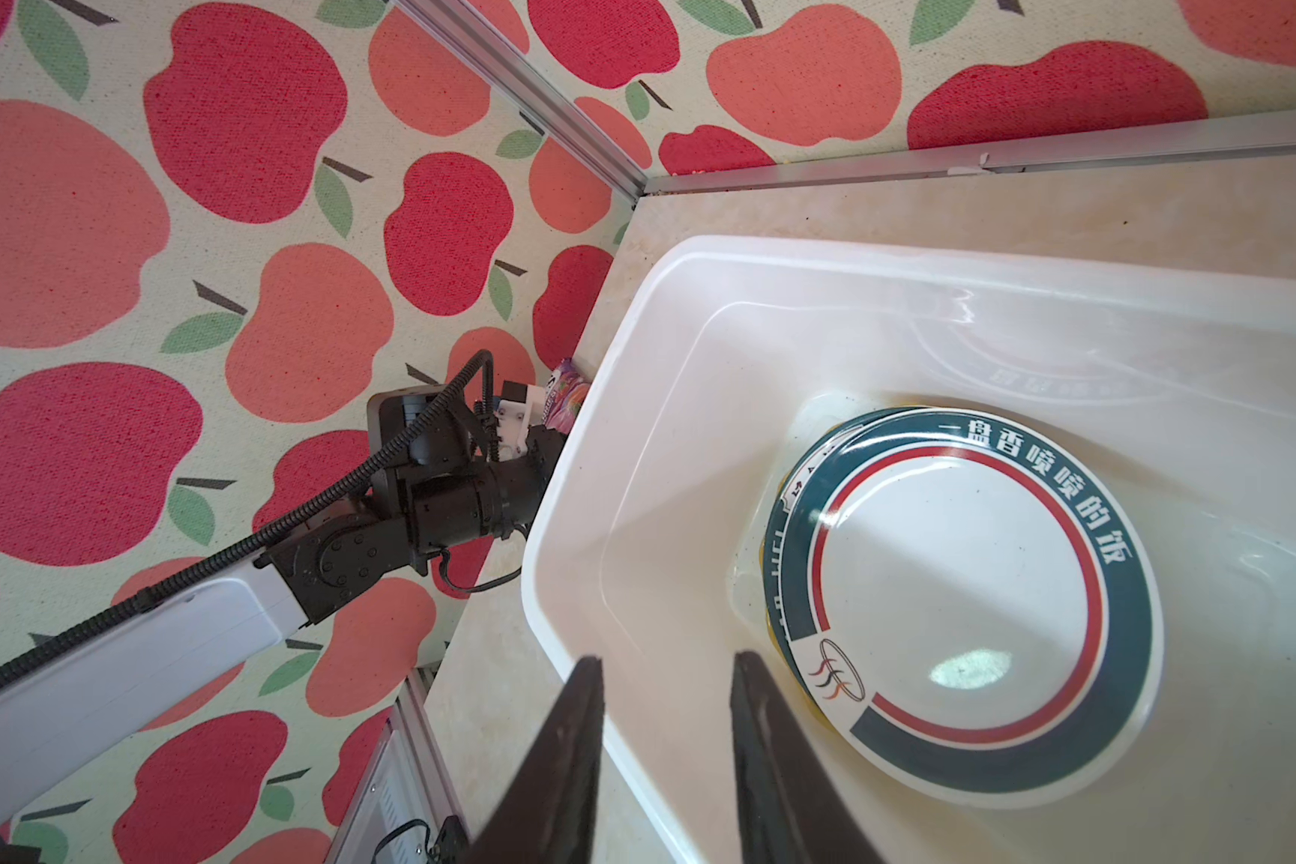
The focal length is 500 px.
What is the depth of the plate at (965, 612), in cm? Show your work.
Real size ≈ 18.0 cm
Edge pixels: (832, 725), (1099, 480)
Size in pixels = √((1099 − 832)² + (725 − 480)²) = 362 px
Distance = focal length × real size ÷ size in pixels = 500 × 18.0 ÷ 362 = 24.9 cm
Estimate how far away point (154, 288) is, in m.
0.464
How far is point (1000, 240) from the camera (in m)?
0.356
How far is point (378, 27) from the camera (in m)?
0.529
